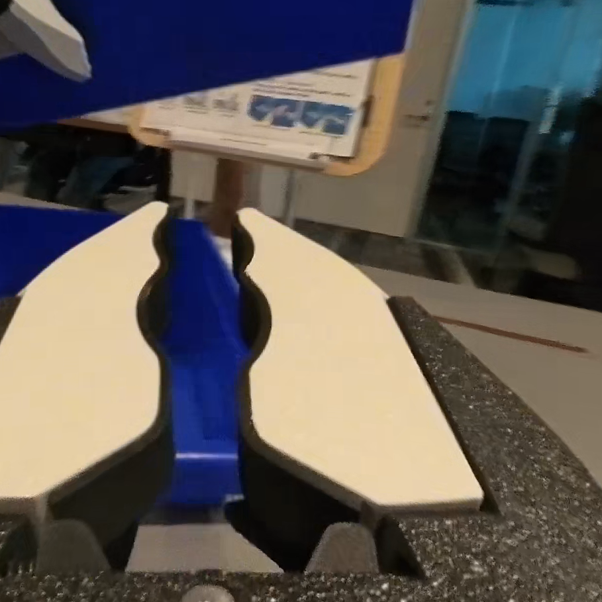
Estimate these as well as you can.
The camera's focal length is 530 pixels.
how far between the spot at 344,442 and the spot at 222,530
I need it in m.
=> 0.260 meters
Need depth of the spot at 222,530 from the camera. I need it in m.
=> 0.304 meters
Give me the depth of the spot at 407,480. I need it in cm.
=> 7.0 centimeters
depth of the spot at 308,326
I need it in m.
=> 0.090 meters
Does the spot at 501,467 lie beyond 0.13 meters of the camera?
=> No
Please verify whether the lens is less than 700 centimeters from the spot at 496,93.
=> Yes
